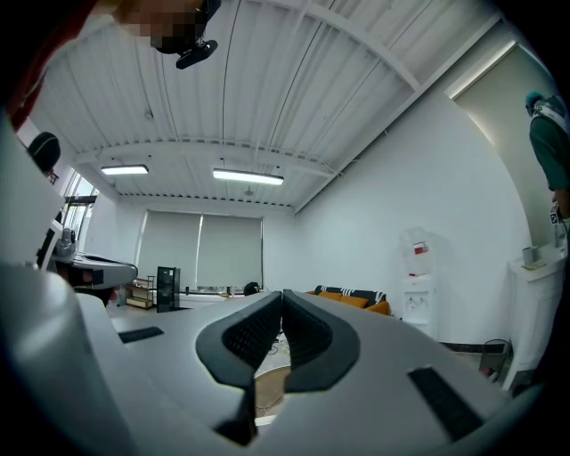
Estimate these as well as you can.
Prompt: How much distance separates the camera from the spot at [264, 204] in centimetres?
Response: About 380 cm.

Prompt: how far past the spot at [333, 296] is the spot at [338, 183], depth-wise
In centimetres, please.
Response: About 33 cm.

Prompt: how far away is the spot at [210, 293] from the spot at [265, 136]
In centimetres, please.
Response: About 354 cm.

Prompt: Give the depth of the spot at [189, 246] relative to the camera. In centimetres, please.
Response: About 302 cm.

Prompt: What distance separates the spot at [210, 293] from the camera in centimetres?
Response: About 289 cm.

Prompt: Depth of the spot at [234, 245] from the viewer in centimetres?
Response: About 342 cm.

